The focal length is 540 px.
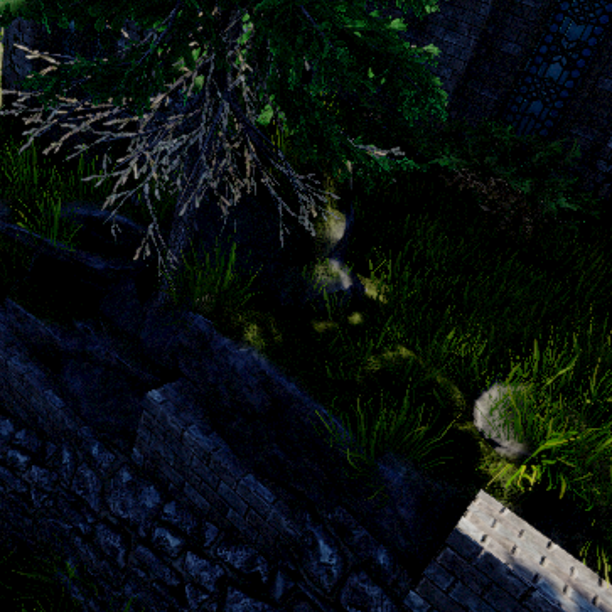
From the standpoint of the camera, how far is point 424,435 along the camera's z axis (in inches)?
182

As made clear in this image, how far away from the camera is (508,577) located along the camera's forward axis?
11.2 ft

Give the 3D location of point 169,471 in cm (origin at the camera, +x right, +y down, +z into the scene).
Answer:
(-137, 168, 540)

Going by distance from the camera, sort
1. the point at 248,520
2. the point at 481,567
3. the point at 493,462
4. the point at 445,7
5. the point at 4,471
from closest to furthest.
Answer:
the point at 481,567, the point at 493,462, the point at 248,520, the point at 4,471, the point at 445,7

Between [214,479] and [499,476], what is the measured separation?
2549mm

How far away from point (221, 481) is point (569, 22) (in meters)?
9.08

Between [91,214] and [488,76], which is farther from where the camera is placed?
[488,76]

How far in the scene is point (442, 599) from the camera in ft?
12.4

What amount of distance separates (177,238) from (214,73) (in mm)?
1703

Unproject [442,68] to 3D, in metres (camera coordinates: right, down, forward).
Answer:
(2.55, -4.38, 10.15)

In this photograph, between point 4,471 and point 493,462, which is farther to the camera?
point 4,471

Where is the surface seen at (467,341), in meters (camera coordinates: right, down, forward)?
(1.69, 0.38, 5.55)

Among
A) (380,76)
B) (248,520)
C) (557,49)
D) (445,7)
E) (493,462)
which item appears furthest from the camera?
(445,7)

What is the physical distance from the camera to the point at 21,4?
132 inches

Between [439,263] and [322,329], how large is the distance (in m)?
2.44

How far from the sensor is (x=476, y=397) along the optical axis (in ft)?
17.0

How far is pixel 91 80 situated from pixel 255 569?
416 cm

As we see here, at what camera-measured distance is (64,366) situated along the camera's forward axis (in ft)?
22.1

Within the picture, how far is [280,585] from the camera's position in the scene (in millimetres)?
4565

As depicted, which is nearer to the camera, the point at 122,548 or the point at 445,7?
the point at 122,548

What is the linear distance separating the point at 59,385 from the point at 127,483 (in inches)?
70.2

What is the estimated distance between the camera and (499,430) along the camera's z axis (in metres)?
4.78

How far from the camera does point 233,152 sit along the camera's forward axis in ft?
20.5
